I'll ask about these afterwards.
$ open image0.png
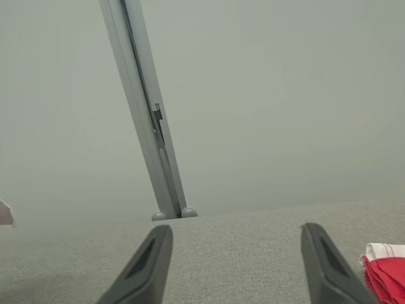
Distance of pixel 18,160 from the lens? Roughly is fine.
Around 819 mm.
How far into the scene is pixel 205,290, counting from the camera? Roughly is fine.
Around 311 mm.
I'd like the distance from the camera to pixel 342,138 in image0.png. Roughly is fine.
Around 683 mm.
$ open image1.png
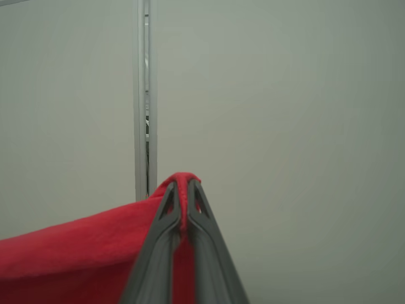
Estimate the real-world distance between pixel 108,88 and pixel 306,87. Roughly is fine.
Around 600 mm.
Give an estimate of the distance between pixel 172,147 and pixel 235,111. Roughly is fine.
Around 223 mm.
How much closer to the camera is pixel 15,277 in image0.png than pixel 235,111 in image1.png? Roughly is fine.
245 mm.
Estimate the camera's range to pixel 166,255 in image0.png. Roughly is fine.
Around 95 mm.
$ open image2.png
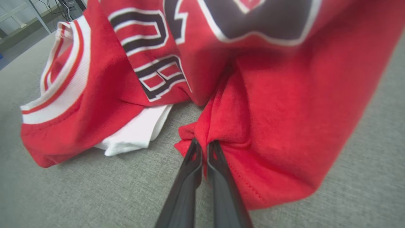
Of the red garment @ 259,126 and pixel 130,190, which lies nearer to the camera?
The red garment @ 259,126.
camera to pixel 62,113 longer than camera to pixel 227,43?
Yes.
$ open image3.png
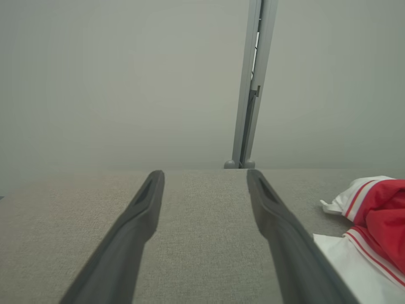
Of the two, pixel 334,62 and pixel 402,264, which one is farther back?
Pixel 334,62.
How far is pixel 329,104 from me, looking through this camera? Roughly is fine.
Around 670 mm.
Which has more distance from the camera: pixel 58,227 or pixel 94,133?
Pixel 94,133.
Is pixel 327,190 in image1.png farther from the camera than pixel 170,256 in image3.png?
Yes.
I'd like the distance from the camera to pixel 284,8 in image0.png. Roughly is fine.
Around 630 mm.
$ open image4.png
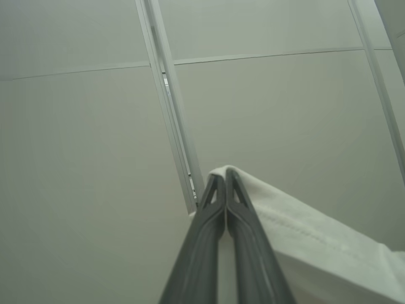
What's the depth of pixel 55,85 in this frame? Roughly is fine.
Around 663 mm.
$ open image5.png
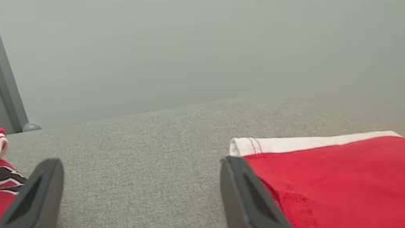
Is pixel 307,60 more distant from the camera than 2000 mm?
No.
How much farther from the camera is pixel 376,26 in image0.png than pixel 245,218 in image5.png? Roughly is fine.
525 mm.
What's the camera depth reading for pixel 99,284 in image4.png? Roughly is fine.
Around 589 mm.
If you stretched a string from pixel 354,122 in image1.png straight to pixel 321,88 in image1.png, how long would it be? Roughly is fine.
Around 127 mm.
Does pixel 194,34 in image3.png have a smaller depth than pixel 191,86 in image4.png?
Yes.
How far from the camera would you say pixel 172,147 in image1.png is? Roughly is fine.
Around 673 mm.
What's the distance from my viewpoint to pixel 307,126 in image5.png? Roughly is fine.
Around 417 mm.
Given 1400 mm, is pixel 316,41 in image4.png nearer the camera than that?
Yes.
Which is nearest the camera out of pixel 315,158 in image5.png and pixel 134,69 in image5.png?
Pixel 315,158 in image5.png.
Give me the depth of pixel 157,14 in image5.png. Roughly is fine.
Around 688 mm.
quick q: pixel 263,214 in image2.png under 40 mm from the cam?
No.
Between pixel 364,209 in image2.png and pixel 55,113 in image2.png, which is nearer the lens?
Pixel 364,209 in image2.png.
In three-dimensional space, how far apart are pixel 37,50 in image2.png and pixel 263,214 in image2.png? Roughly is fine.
Around 503 mm.
